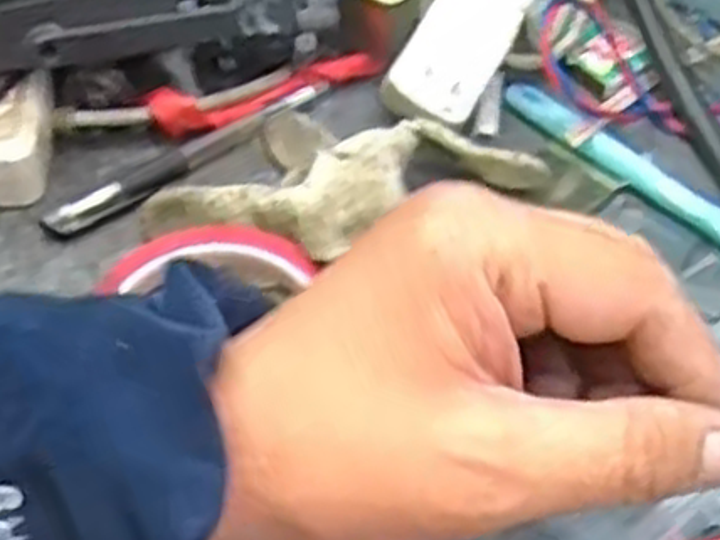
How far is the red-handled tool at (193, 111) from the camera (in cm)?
49.8
